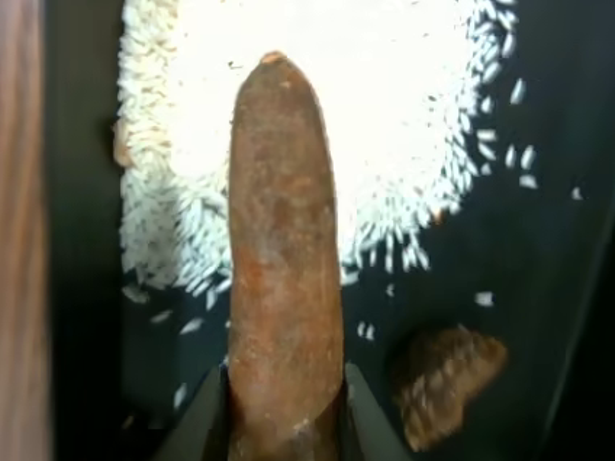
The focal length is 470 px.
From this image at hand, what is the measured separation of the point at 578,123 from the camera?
0.165 m

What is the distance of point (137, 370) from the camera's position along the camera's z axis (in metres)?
0.158

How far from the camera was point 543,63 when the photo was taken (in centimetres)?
15.8

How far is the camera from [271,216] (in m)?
0.084

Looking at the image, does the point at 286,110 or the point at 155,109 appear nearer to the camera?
the point at 286,110

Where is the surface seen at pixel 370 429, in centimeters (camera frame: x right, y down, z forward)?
(0.9, 2.9, 6.8)

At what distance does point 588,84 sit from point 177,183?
5.56 inches

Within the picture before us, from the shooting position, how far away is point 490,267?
0.569 feet

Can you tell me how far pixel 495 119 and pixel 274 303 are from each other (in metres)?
0.114

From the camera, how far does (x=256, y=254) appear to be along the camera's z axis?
85 mm

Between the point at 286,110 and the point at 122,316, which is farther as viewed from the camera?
the point at 122,316

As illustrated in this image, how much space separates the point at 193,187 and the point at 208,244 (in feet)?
0.062

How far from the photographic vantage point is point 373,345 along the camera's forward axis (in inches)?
6.81

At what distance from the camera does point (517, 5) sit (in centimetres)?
15.2

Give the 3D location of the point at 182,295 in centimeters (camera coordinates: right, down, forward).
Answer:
(-4.2, 2.1, 15.5)

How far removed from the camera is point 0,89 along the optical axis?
0.132 m

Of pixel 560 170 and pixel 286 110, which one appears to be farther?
pixel 560 170

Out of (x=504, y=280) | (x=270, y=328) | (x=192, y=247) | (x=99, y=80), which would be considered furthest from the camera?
(x=504, y=280)

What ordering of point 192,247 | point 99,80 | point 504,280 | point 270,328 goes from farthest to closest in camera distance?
point 504,280 > point 192,247 > point 99,80 > point 270,328

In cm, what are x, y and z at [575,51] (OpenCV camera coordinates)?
(8.9, -6.0, 15.9)

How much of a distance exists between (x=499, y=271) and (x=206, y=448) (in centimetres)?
13.9

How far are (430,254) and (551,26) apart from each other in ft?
0.276

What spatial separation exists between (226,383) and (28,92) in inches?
4.23
